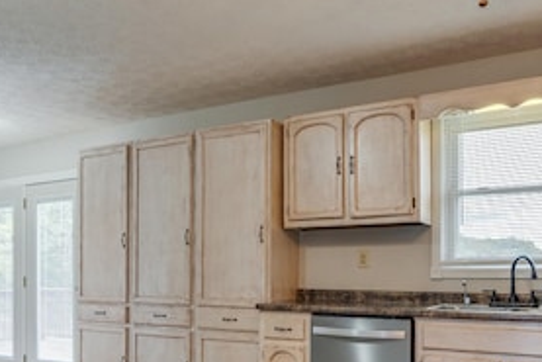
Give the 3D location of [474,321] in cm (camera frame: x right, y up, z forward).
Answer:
(106, -75, 310)

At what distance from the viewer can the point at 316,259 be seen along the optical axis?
169 inches

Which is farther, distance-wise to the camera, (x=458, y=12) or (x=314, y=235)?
(x=314, y=235)

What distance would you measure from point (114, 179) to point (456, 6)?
2.76 m

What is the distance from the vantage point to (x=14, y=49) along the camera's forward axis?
11.9 ft

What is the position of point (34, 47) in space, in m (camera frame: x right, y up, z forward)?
(-1.41, 0.77, 3.61)

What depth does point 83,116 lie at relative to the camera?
16.7 feet

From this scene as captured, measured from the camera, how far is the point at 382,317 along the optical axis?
3.32 metres

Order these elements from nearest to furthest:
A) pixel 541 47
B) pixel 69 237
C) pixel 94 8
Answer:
pixel 94 8
pixel 541 47
pixel 69 237

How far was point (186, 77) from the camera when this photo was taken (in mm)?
4189

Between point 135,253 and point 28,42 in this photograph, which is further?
point 135,253

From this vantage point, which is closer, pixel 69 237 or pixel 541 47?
pixel 541 47

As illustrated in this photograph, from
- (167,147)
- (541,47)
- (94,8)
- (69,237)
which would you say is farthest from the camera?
(69,237)

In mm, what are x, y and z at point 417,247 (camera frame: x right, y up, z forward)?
(955, -452, 3929)

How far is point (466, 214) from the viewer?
382cm

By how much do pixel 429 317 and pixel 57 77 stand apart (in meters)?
2.86

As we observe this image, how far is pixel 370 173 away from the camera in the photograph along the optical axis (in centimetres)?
381

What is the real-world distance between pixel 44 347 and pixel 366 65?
13.2 feet

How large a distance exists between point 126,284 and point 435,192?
7.78ft

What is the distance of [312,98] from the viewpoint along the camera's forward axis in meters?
4.49

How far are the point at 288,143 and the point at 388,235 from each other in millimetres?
916

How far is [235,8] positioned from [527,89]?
5.41ft

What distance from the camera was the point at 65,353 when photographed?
17.8ft
